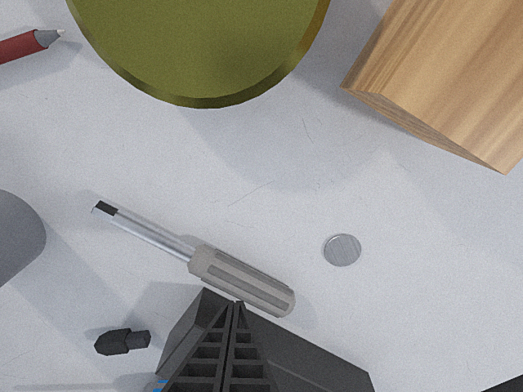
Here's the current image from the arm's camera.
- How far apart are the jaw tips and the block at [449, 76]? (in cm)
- 10.6 cm
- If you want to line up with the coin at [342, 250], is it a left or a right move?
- right
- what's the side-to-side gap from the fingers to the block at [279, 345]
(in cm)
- right 2.0 cm
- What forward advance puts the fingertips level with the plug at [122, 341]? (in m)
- 0.036 m
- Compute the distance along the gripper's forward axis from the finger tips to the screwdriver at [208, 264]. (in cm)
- 3.1 cm
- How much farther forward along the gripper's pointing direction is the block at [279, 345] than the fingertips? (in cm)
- 3.1 cm
